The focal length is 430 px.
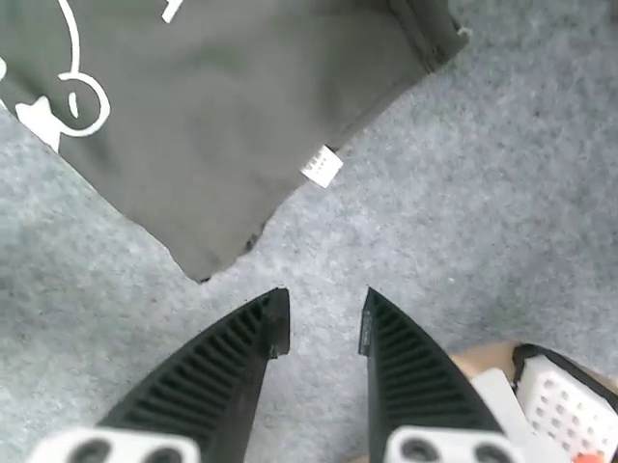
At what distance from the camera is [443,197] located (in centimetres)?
21.1

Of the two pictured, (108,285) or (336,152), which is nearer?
(336,152)

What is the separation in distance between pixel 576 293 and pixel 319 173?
14.3 centimetres

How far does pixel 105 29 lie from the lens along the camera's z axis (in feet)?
0.665

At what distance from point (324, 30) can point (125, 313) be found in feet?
0.618

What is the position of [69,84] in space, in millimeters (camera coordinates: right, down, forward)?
(-122, -72, 213)

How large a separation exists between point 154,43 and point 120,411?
0.574 feet

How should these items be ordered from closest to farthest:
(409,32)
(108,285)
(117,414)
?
(117,414) < (409,32) < (108,285)

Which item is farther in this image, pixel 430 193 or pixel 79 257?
pixel 79 257

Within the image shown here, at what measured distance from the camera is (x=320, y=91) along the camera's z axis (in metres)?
0.202

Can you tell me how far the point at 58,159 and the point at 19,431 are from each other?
19.7cm

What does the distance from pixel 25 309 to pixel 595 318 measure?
31.8 cm

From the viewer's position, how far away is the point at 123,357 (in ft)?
0.866

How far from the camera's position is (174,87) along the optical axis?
0.209 meters

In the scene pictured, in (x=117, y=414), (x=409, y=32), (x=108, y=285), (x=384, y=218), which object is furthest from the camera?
(x=108, y=285)

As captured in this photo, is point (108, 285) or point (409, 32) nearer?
point (409, 32)

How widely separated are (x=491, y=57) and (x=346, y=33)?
0.064 metres

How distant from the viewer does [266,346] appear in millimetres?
119

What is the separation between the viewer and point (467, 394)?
0.089 m

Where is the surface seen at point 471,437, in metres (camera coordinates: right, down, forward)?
(0.026, 0.035, 0.075)

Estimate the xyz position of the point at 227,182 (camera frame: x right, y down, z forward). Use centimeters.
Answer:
(-4.6, -2.5, 22.1)

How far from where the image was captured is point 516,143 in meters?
0.201

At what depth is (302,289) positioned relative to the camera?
0.777 feet
